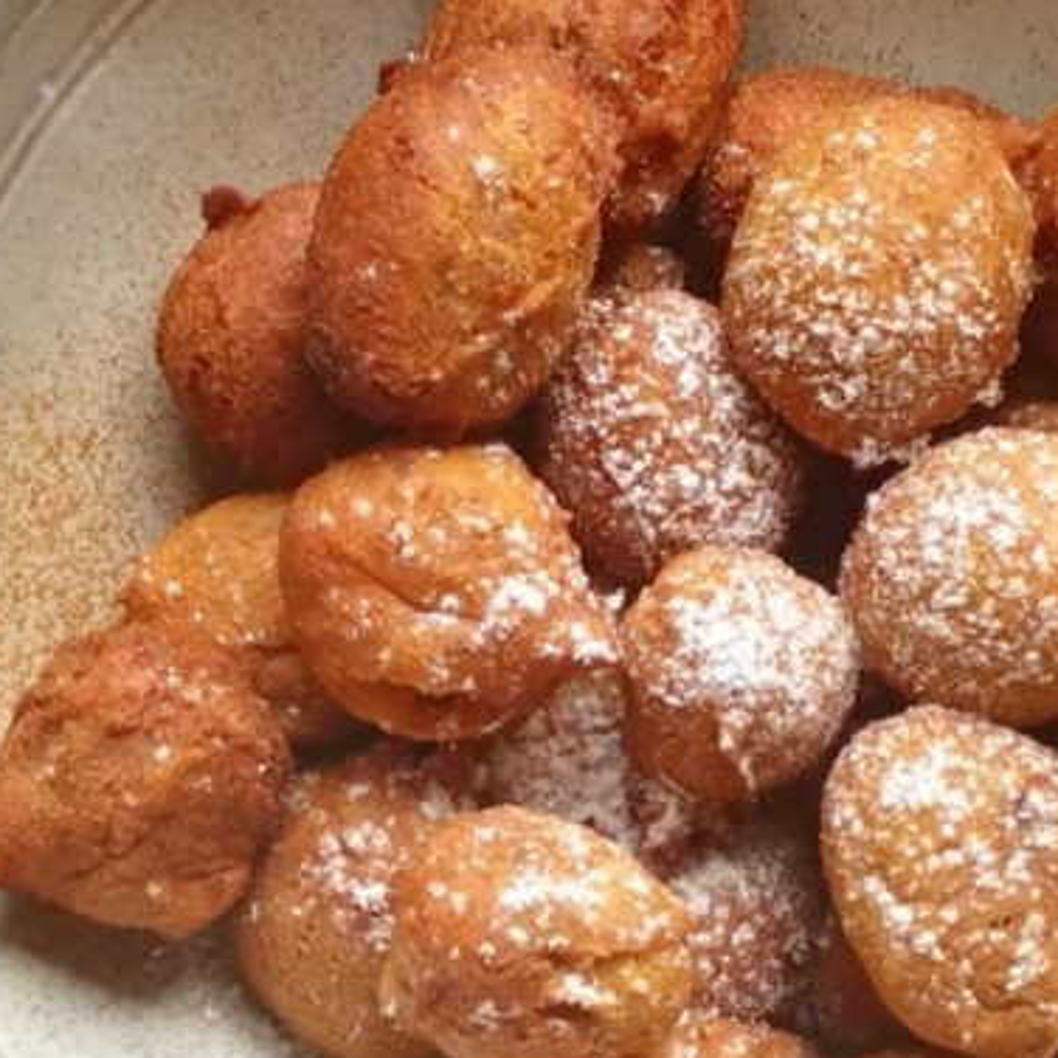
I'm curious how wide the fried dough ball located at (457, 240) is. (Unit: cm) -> 3.3 cm.
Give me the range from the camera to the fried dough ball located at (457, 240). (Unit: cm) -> 36.6 cm.
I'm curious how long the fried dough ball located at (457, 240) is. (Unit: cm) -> 4.7 cm.
